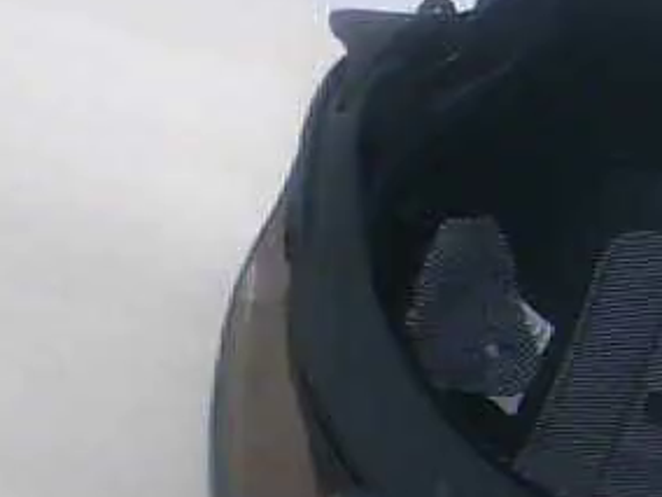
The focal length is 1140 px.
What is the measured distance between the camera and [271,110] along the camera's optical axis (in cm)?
54.9

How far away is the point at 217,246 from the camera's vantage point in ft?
1.488

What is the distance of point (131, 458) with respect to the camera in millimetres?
354

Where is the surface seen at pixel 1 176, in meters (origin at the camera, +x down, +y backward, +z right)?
(-0.028, -0.463, -0.128)

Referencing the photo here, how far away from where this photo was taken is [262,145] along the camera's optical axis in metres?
0.521

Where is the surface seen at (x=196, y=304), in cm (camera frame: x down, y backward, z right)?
(2.0, -42.1, -4.8)

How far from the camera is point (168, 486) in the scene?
348 millimetres

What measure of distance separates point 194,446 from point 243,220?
0.427ft

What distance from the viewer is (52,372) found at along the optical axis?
379 millimetres

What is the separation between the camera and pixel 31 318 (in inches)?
15.66

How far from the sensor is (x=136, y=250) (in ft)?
1.445

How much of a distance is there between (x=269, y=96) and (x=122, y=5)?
10.2cm

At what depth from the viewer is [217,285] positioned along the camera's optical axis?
43.3 centimetres

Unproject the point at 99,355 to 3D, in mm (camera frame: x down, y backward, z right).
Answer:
(36, -389, -77)

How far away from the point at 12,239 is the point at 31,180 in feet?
0.130

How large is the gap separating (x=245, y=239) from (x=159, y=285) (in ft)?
0.155
